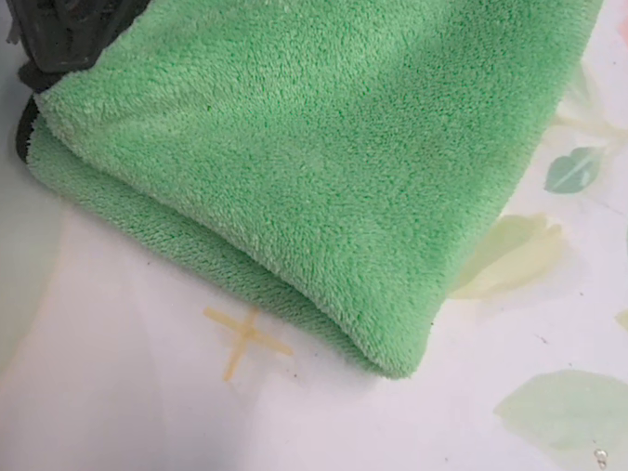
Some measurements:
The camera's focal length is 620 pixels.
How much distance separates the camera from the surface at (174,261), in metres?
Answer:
about 0.21 metres
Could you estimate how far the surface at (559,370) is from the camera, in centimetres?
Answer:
about 20 centimetres
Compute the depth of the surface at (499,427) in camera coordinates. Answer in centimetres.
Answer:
about 20 centimetres
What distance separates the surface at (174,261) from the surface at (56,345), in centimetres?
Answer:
about 5 centimetres
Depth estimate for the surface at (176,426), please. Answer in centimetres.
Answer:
about 20 centimetres
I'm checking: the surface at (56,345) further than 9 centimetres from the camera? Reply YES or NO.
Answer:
YES
